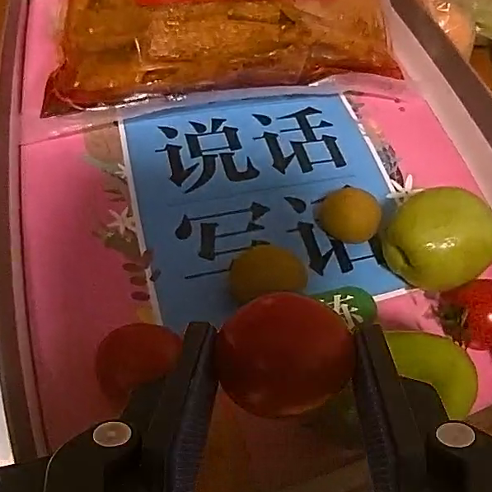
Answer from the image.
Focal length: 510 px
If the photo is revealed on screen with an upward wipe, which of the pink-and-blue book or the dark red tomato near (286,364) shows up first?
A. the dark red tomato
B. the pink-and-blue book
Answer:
A.
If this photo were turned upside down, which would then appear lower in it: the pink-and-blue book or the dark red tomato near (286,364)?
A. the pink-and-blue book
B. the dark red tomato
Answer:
A.
